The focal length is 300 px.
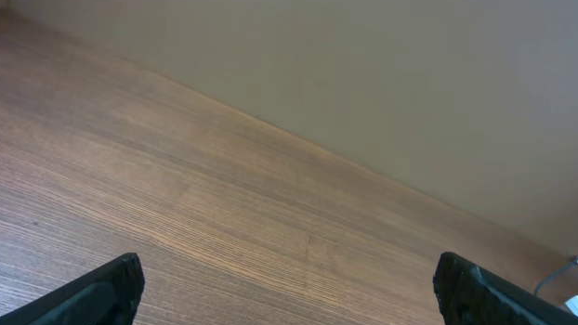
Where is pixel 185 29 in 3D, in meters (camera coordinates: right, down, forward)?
(-0.191, -0.246, 0.553)

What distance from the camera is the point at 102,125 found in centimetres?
39.6

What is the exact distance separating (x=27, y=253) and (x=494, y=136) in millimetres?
727

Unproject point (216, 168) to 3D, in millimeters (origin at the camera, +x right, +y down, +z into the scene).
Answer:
(-101, 8, 424)

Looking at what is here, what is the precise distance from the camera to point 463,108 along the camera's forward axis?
57.7cm

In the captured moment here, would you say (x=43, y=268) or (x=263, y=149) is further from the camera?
(x=263, y=149)

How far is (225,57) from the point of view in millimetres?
571

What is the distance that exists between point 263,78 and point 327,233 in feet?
1.081

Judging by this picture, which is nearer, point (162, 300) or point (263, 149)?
point (162, 300)

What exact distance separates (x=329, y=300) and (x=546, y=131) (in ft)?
1.885

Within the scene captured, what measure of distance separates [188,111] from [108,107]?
12.2 centimetres

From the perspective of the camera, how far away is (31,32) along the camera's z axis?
516 millimetres

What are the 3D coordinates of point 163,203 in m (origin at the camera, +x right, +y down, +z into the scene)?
(-0.138, 0.045, 0.331)

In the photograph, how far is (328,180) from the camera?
0.530 m

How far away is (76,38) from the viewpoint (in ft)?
1.880

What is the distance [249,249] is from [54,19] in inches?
23.17

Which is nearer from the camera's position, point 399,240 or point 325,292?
point 325,292

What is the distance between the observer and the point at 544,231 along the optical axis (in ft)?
2.282

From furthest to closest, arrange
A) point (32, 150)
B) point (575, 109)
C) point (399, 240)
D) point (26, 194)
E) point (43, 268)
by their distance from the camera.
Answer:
point (575, 109), point (399, 240), point (32, 150), point (26, 194), point (43, 268)

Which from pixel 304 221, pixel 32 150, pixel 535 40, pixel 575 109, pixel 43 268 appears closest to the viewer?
pixel 43 268

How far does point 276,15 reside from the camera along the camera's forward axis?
1.736ft

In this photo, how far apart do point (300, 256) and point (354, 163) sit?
0.331 m

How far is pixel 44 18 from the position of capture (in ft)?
1.852
